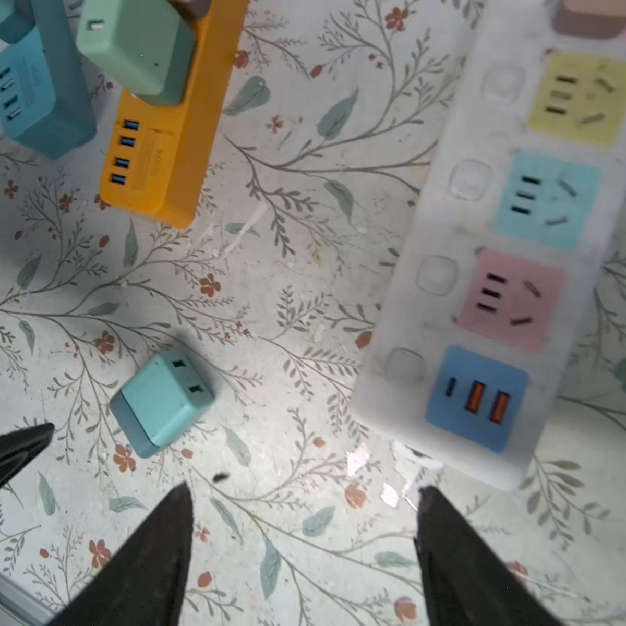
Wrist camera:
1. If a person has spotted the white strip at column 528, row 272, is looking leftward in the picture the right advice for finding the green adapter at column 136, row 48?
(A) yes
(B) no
(A)
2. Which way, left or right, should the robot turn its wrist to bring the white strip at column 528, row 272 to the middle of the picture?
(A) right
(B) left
(A)
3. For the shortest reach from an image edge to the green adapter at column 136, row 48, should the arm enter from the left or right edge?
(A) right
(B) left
(B)
